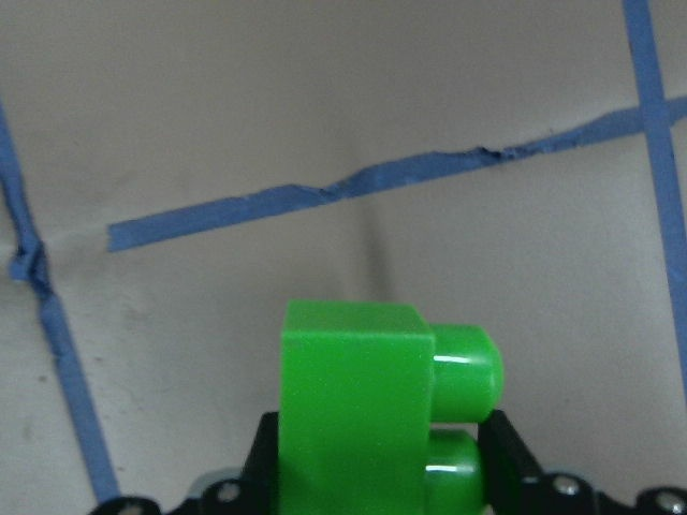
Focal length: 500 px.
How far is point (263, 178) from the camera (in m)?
0.186
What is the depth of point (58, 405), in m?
0.193
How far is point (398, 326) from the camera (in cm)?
13.0
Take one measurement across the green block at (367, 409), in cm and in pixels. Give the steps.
Physical span ≈ 5.8 cm
Edges: (281, 407), (488, 414)
Span in pixels = √((488 − 281)² + (414 − 407)²) = 207 px
